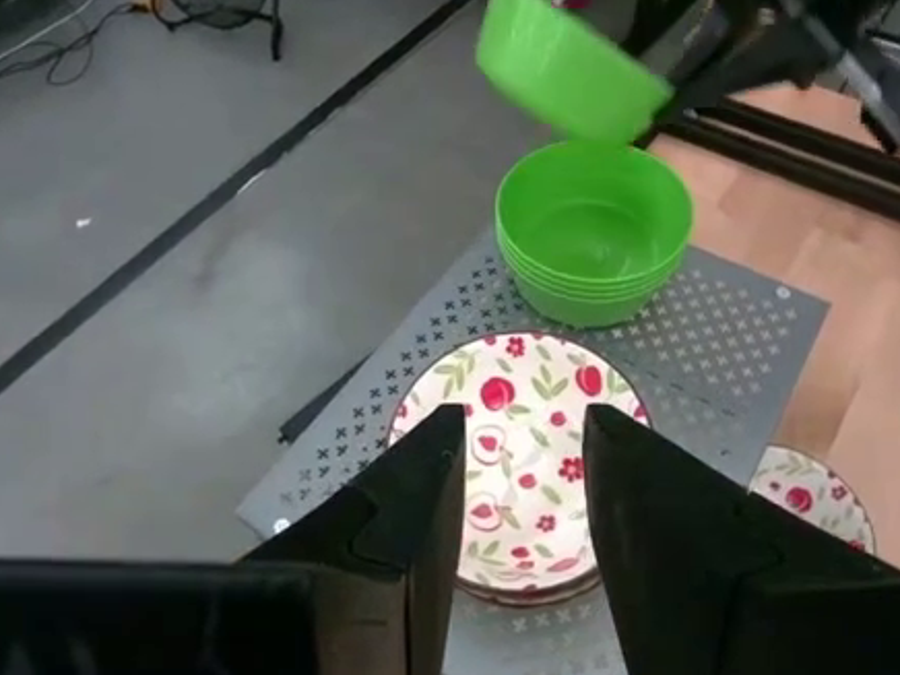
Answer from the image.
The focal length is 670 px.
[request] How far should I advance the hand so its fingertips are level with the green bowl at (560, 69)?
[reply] around 25.4 cm
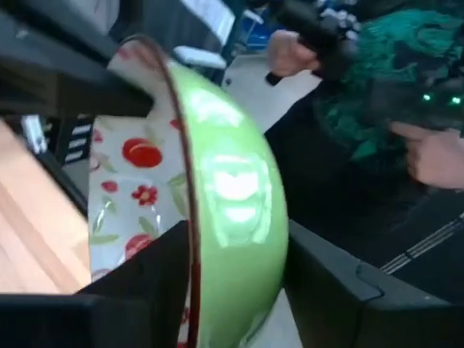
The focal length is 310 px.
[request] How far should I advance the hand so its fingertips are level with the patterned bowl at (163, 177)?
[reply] around 4.8 cm
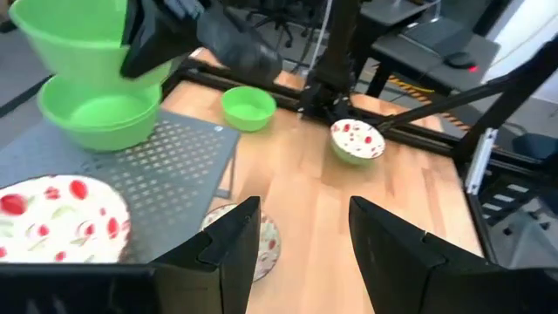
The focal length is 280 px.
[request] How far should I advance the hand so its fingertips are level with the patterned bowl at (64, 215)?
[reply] around 11.8 cm
